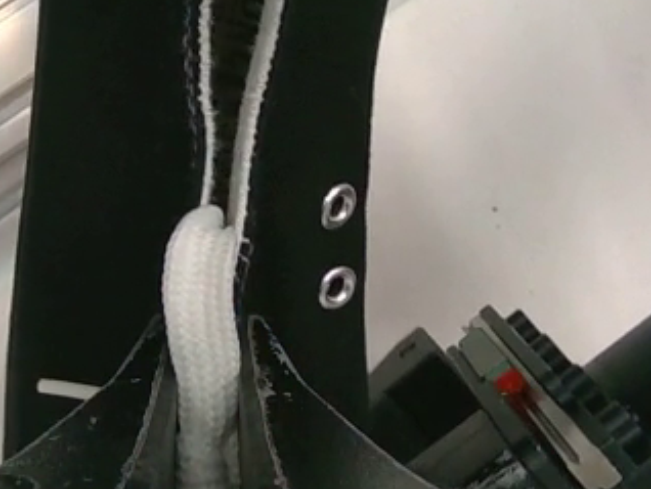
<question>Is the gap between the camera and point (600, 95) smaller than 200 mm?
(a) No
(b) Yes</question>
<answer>a</answer>
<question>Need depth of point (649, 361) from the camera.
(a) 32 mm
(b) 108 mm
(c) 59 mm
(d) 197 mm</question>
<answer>d</answer>
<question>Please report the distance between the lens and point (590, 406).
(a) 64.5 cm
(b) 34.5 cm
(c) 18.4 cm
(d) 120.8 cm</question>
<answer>c</answer>
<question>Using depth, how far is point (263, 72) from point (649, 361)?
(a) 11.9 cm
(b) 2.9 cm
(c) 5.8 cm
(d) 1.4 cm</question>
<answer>a</answer>
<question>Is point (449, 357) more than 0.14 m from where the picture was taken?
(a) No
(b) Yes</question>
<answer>b</answer>
